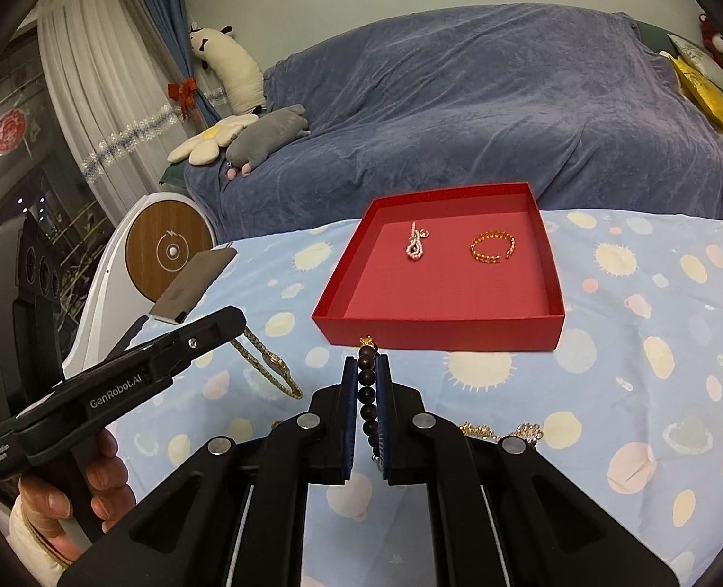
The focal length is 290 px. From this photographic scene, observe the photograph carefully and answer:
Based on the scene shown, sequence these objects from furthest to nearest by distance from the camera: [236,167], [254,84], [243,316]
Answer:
[254,84] → [236,167] → [243,316]

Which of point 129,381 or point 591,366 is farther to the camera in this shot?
point 591,366

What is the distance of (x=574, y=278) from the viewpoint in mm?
267

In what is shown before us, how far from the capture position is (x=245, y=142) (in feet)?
3.501

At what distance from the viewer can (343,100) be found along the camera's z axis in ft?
3.766

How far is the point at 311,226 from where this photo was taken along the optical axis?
1.057 metres

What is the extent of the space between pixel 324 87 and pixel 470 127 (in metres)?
0.915

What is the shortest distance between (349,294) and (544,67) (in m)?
1.183

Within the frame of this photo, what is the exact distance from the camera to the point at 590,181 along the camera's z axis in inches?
22.86

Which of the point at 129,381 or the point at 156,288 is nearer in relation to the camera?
the point at 129,381

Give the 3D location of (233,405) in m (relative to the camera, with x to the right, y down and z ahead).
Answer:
(-0.150, 0.132, 0.302)

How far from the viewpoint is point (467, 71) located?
2.732 ft

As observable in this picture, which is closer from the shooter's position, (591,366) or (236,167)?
(591,366)

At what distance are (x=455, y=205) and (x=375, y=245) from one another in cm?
13.5

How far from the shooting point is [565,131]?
1.874 feet

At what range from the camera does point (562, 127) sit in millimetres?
577

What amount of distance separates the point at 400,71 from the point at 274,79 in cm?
80.8

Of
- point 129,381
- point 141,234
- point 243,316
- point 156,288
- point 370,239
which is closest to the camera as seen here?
point 129,381

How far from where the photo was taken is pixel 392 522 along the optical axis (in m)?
0.172

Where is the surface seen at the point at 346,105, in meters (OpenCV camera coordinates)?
(-0.072, -0.858, 1.134)

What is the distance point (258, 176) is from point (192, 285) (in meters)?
0.691

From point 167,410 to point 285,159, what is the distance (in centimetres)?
99.1

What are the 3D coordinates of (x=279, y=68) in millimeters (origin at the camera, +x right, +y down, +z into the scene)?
(-472, -1272, 1244)
